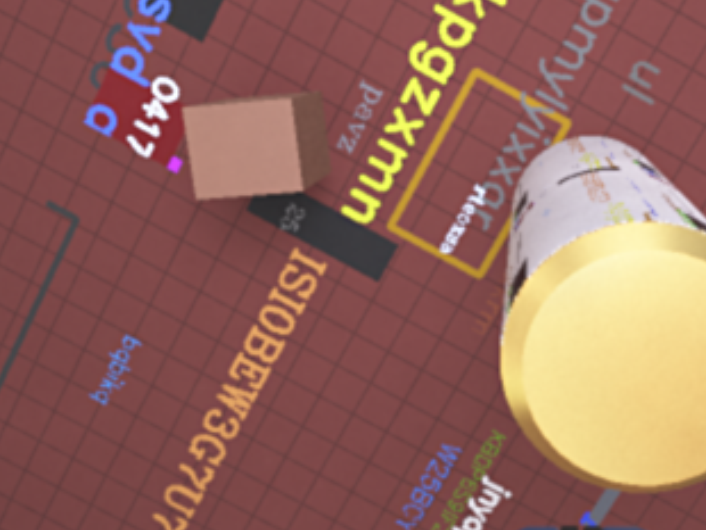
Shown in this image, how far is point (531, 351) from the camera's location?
0.14 m

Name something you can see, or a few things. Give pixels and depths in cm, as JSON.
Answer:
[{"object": "block", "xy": [258, 144], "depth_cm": 24.2}, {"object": "can", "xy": [631, 326], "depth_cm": 13.3}]

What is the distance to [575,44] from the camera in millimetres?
244

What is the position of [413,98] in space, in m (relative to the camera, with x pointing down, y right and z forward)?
(-0.058, 0.021, 0.262)

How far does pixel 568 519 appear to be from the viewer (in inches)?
11.59

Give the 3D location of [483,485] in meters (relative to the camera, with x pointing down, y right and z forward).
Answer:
(0.082, 0.051, 0.298)

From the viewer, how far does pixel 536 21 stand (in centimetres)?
24.5

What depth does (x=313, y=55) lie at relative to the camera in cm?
26.6

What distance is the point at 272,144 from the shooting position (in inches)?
9.49

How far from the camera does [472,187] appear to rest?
0.874 ft

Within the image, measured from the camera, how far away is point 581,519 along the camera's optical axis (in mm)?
293
